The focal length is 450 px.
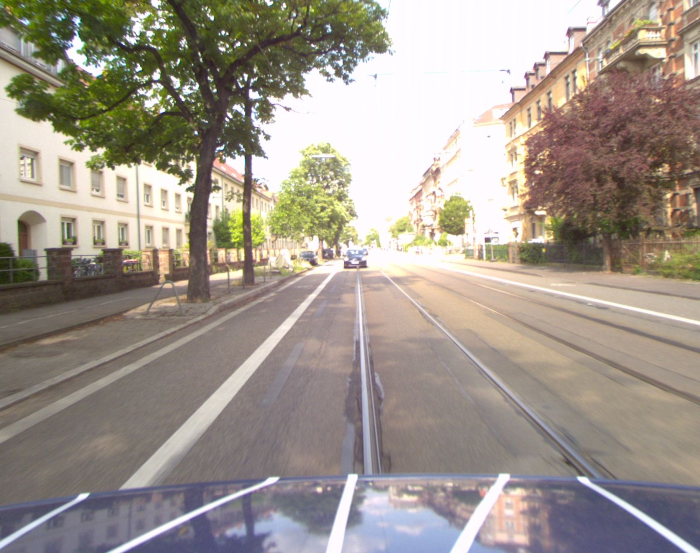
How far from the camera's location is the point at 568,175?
1862cm

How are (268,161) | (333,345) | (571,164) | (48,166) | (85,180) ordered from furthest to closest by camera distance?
(85,180)
(48,166)
(571,164)
(268,161)
(333,345)

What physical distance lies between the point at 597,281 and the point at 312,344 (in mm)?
14021

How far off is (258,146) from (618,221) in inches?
581

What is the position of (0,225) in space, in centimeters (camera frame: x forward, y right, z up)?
(1886, -1467, 219)

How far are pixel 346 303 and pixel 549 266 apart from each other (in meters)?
16.6

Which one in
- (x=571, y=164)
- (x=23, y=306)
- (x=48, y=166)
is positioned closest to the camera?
(x=23, y=306)

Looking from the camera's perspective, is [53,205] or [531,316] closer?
[531,316]

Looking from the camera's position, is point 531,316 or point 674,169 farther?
point 674,169

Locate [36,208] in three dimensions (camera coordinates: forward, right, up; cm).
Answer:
(2092, -1465, 321)

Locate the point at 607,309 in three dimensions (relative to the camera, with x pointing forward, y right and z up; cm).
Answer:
(1060, 610, -75)

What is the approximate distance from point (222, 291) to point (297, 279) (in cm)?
779

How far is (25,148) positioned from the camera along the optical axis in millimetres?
20156

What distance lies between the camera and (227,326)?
10435mm

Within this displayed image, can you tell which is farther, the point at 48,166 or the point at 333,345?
the point at 48,166

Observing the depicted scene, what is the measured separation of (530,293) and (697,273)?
225 inches

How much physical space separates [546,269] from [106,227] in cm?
2522

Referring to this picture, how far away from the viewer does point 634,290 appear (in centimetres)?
1400

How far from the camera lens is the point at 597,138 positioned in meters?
18.8

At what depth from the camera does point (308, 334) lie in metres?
8.92

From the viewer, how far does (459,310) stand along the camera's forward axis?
11.1 m

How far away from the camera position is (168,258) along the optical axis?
21220mm

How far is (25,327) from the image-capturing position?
10.1m
